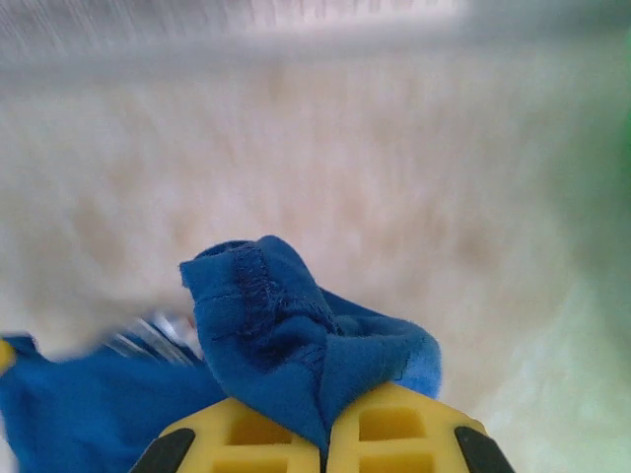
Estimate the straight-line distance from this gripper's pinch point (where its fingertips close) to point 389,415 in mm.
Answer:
26

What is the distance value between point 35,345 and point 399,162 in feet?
1.142

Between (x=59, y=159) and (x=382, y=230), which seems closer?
(x=382, y=230)

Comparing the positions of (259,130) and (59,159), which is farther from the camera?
(59,159)

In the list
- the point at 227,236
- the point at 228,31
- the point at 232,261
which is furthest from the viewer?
the point at 228,31

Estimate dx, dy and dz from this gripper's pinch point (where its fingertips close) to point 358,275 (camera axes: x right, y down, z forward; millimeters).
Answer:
(36, -5, 244)

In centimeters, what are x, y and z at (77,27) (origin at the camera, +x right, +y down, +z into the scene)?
(-31.1, -27.9, 50.1)

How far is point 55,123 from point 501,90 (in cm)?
53.6

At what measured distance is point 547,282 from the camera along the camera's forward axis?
300 mm

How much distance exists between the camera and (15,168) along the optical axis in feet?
1.612

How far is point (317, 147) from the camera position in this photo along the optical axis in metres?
0.393

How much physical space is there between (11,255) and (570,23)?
0.647 metres

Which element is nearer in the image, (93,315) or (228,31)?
(93,315)

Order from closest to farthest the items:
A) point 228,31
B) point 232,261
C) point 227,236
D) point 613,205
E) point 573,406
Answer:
point 232,261 < point 573,406 < point 613,205 < point 227,236 < point 228,31

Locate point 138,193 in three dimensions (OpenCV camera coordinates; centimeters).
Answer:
(-19.7, -5.2, 42.8)

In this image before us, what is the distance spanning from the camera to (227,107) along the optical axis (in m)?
0.441

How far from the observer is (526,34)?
0.383 m

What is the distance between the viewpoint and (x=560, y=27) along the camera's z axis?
0.378 meters

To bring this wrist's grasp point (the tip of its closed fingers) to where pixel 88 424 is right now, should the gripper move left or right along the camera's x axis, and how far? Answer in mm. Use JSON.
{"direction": "left", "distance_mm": 167}

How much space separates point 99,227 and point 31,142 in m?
0.192

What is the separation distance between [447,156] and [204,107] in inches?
10.95

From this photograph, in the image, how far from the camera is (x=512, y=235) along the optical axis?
0.318 m

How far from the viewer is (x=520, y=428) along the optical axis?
271mm

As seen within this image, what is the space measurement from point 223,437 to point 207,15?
50.6 centimetres

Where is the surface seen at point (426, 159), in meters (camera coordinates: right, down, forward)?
(0.103, -0.076, 0.360)

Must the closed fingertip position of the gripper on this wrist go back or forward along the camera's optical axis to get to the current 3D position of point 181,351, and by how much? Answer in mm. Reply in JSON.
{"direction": "forward", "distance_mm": 216}

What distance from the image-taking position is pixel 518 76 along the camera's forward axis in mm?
368
